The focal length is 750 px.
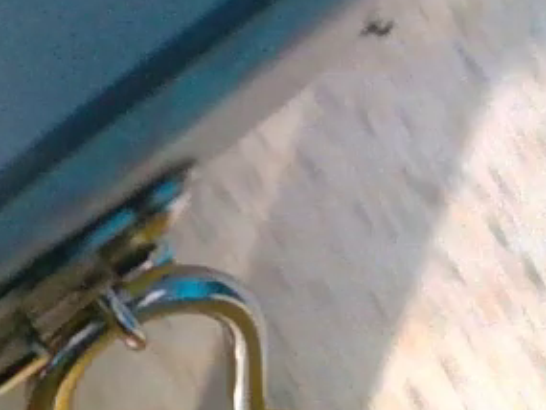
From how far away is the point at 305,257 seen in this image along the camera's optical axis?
0.122m

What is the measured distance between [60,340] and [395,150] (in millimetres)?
72

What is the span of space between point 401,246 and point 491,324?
0.75 inches

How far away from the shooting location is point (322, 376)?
0.399 ft

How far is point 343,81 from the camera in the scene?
12.5 cm

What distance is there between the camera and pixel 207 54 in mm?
49

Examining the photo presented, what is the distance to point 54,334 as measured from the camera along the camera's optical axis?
0.227 feet

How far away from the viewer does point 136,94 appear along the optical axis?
0.049 m

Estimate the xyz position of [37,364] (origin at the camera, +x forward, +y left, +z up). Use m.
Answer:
(0.069, 0.023, -0.015)

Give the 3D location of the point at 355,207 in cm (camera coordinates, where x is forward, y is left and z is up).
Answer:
(12.4, -1.3, 0.0)

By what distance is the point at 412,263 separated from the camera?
12.5 cm

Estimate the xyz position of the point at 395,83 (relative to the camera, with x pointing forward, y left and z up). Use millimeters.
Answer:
(126, -20, 20)

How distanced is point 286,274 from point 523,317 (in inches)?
1.53

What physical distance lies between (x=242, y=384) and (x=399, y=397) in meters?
0.047

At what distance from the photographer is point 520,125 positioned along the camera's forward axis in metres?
0.130

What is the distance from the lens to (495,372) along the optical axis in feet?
0.415

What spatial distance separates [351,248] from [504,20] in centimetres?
4.6
